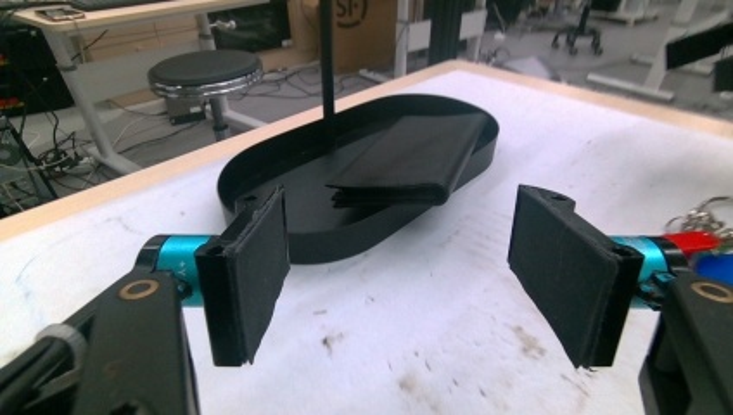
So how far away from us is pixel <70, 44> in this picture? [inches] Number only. 52.2
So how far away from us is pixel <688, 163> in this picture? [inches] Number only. 14.8
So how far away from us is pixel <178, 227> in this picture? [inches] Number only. 12.0
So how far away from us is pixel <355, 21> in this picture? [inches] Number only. 96.1
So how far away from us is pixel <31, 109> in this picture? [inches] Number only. 78.6
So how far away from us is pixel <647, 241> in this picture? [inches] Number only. 3.2
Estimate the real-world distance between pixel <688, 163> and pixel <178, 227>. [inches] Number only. 19.2
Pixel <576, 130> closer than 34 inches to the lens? Yes
